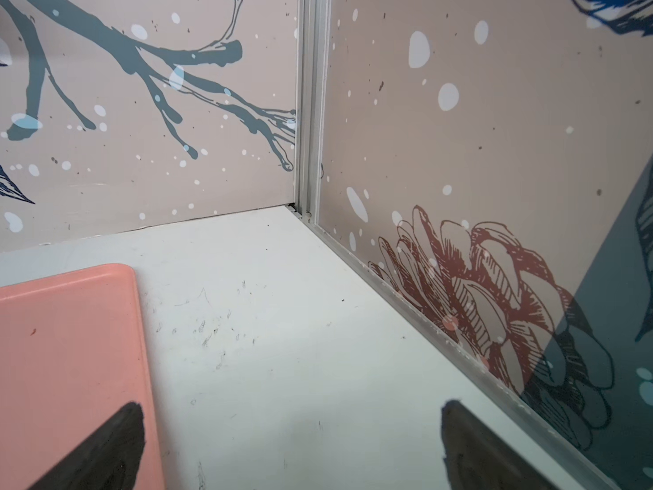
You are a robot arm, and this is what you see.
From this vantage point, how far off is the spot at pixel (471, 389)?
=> That's 26.0 cm.
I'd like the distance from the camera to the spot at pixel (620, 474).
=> It's roughly 25.5 cm from the lens.
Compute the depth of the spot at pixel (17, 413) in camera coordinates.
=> About 18.9 cm.
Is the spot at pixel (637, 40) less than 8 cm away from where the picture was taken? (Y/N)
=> N
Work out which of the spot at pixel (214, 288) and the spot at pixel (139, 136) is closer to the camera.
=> The spot at pixel (214, 288) is the nearer one.
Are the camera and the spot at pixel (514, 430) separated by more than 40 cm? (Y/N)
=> N
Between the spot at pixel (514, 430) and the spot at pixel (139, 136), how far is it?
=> Looks like 53.6 cm.
